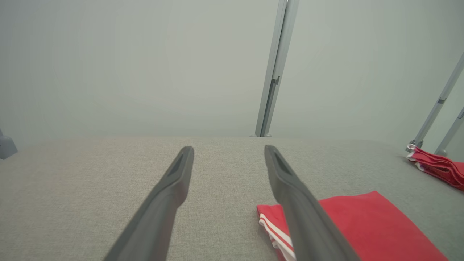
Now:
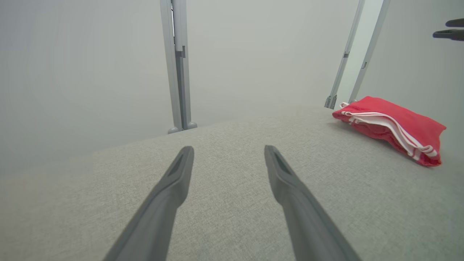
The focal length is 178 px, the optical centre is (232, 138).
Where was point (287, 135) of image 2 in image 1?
[350, 157]
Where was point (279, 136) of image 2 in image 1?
[343, 156]
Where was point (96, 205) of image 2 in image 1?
[229, 160]
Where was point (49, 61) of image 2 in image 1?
[197, 76]
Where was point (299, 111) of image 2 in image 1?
[369, 144]
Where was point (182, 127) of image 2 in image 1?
[260, 136]
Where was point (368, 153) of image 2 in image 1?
[420, 187]
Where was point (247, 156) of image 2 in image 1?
[316, 161]
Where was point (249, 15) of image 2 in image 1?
[339, 56]
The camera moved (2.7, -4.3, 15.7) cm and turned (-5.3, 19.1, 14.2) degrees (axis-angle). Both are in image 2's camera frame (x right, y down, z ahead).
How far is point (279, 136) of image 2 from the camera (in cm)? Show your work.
Same point in image 1: (343, 156)
Lens distortion: small
Without the rotation = (343, 156) rotated by (5.3, -19.1, -14.2) degrees = (272, 121)
Parallax in y = 121 − 136 = -15 px
Pixels from centre = 121 − 138 = -17 px
Depth = (focal length × move down − pixels from centre × move ahead) / parallax = (178 × (-4.3) − (-17) × 15.7) / (-15) = (-765.4 − (-266.9)) / (-15) = -498.5 / (-15) = 33.2 cm
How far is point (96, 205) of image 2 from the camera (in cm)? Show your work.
Same point in image 1: (229, 160)
Lens distortion: small
Without the rotation = (229, 160) rotated by (5.3, -19.1, -14.2) degrees = (172, 152)
Parallax in x = 172 − 96 = 76 px
Pixels from centre = 172 − 232 = -60 px
Depth = (focal length × move right − pixels from centre × move ahead) / parallax = (178 × 2.7 − (-60) × 15.7) / 76 = (480.6 − (-942)) / 76 = 1422.6 / 76 = 18.7 cm
